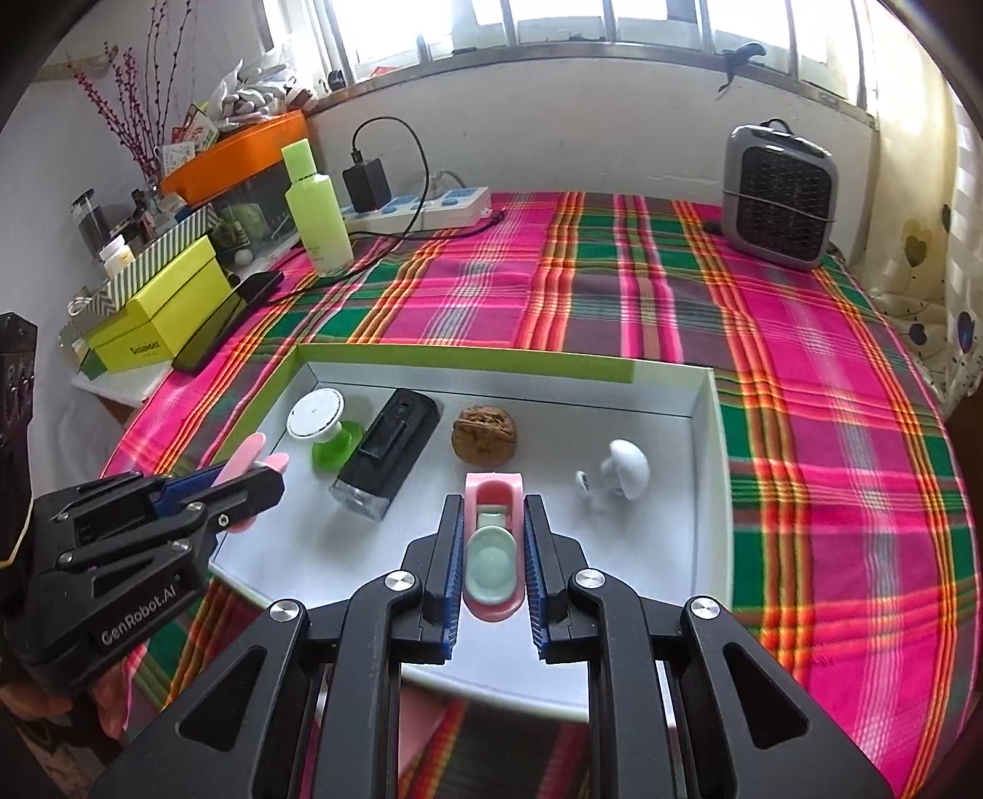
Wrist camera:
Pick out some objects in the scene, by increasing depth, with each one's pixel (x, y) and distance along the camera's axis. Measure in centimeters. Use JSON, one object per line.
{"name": "white shallow box", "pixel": [673, 544], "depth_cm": 14.0}
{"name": "white mushroom-shaped knob", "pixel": [626, 472], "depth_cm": 14.4}
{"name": "black plastic device", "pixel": [368, 483], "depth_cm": 16.4}
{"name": "brown walnut", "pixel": [483, 436], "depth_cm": 16.9}
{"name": "white mushroom-shaped knob", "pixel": [315, 418], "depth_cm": 17.8}
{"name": "light green bottle", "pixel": [311, 199], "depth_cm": 30.2}
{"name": "black plastic device", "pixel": [251, 293], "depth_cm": 35.4}
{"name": "orange storage box lid", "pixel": [222, 167], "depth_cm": 36.6}
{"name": "white power strip", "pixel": [462, 208], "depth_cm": 37.0}
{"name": "black power adapter", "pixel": [368, 189], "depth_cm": 39.9}

